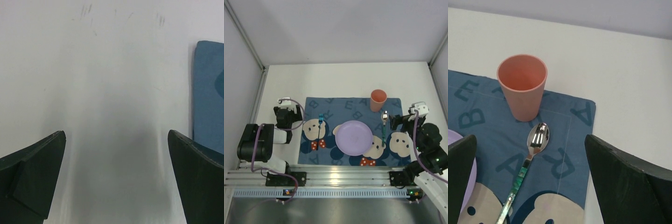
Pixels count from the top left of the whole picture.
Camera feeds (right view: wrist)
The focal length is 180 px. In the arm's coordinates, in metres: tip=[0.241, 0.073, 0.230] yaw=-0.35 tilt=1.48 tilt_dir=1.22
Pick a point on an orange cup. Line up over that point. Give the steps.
Orange cup: pixel (522, 86)
Spot straight below the gripper: (531, 193)
Offset right in the image ≈ -0.020 m
Offset up in the image ≈ 0.204 m
Image right, in the arm's axes = (cos(yaw), sin(yaw)) = (cos(-0.35), sin(-0.35)) = (0.939, -0.343)
Image up, in the arm's axes = (-sin(yaw), cos(yaw)) = (0.343, 0.939)
Move = offset right · image right + offset up · image up = -0.020 · (0.939, -0.343) + 0.204 · (0.343, 0.939) = (0.051, 0.198) m
Goal = tip + move = (0.241, 0.073) + (0.051, 0.198) = (0.292, 0.271) m
Distance to move = √(0.051² + 0.198²) = 0.204 m
Lined up before the move (within 0.02 m)? 0.204 ≥ 0.02, so no
